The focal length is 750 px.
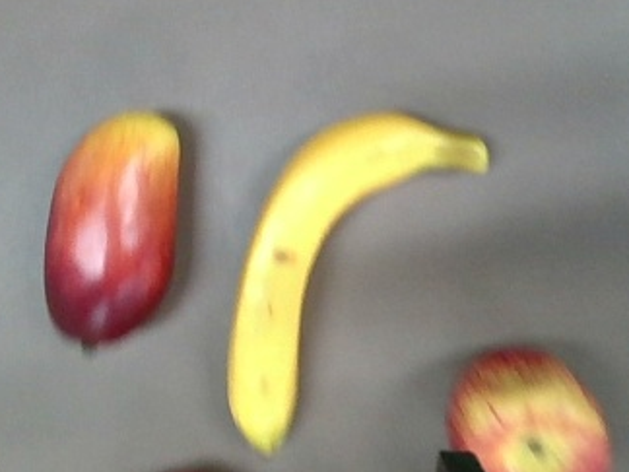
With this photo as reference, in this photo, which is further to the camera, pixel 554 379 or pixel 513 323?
pixel 513 323

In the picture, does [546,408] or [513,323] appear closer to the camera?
[546,408]

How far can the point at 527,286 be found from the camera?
0.39 meters

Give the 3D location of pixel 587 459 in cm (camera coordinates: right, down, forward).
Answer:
(11.7, 9.6, 33.8)

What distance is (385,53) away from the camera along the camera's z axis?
0.39 m

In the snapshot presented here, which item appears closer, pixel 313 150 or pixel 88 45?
pixel 313 150

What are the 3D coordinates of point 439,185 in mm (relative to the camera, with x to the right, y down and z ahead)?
(64, -26, 392)

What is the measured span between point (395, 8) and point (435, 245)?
0.405 ft

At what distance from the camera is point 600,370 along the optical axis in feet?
1.30

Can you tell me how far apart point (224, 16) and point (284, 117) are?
0.06 m

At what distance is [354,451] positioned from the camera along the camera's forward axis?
0.41 metres

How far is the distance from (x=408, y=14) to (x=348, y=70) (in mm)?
41

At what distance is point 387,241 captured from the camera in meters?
0.40

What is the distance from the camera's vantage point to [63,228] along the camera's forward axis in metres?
0.36

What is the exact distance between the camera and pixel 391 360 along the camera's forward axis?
403 millimetres

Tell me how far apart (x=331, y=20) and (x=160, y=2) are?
92mm

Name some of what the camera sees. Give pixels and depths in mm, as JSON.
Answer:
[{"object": "streaked apple", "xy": [530, 436], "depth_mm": 337}, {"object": "banana", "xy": [303, 276], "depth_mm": 369}]

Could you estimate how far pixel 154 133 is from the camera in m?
0.36
